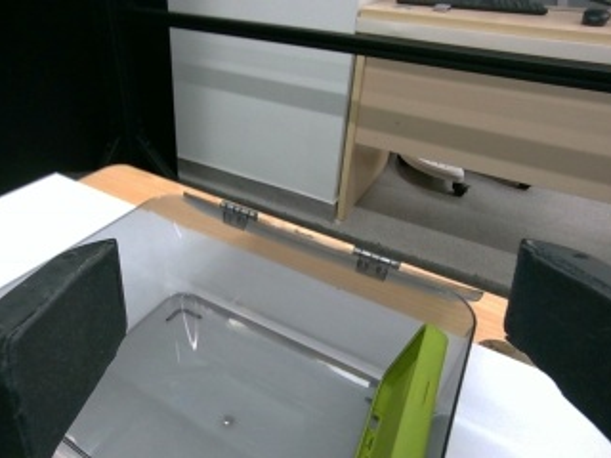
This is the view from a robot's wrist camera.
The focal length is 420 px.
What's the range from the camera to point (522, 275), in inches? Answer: 3.6 inches
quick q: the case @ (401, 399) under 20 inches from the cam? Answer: Yes
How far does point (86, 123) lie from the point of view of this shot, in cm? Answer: 136.3 centimetres
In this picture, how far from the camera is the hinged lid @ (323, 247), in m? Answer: 0.272 metres
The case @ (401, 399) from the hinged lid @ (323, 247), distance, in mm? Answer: 101 millimetres
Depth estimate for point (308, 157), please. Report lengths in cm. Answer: 152.3 centimetres
